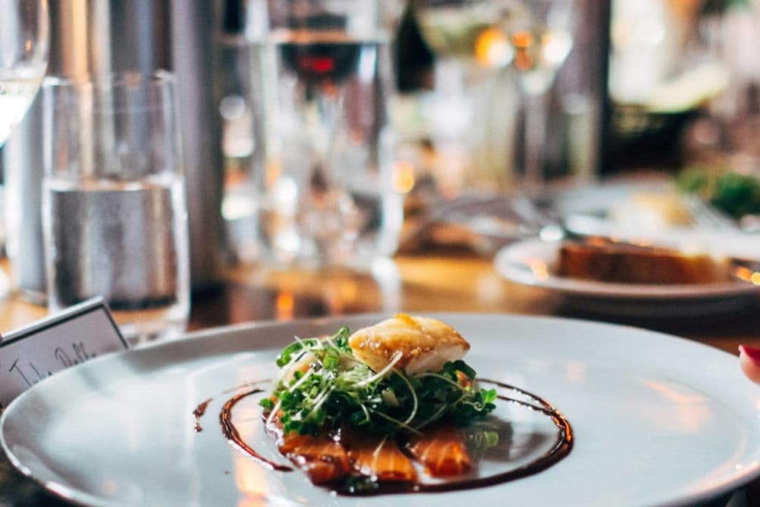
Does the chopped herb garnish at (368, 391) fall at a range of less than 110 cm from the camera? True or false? true
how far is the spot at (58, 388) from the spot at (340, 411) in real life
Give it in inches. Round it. 4 in
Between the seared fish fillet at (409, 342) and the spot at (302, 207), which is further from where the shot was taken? the spot at (302, 207)
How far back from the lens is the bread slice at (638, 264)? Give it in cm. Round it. 84 cm
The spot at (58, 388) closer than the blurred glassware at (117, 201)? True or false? true
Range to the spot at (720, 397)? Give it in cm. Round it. 60 cm
